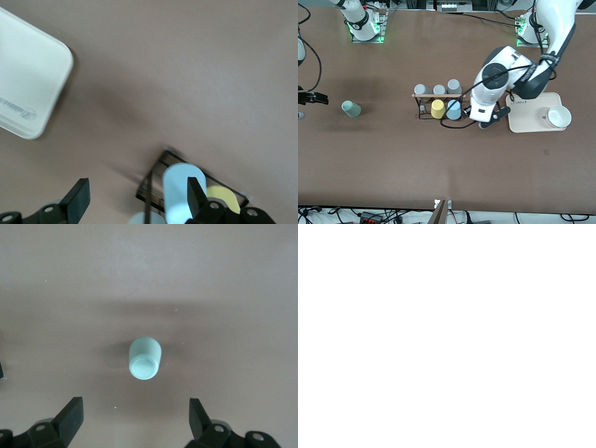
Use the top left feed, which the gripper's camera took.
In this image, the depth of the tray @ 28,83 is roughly 37.3 cm.
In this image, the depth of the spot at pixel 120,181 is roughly 41.6 cm.
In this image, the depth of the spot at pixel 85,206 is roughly 14.1 cm.
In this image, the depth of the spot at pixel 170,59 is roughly 35.8 cm.
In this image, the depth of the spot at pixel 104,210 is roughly 43.2 cm.
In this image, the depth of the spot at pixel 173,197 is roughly 26.3 cm.
